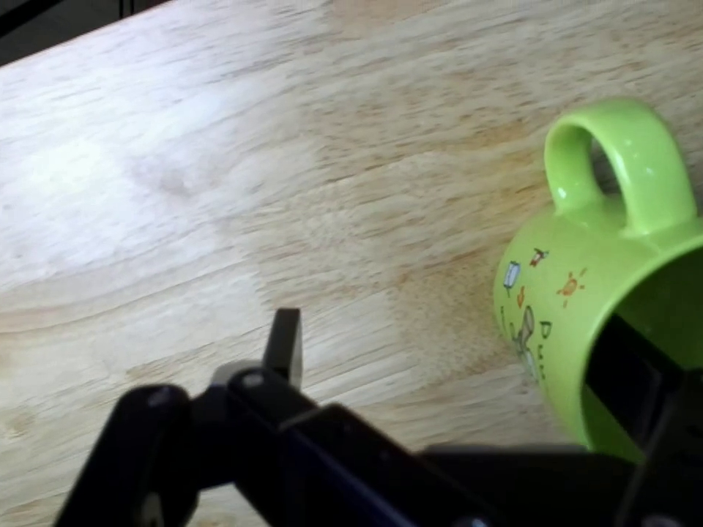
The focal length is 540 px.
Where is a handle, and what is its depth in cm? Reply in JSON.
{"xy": [616, 121], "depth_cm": 15.7}
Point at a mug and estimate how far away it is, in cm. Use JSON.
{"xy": [701, 275], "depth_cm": 21.4}
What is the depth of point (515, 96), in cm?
21.5
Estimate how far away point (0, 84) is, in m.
0.222
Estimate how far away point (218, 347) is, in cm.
24.6
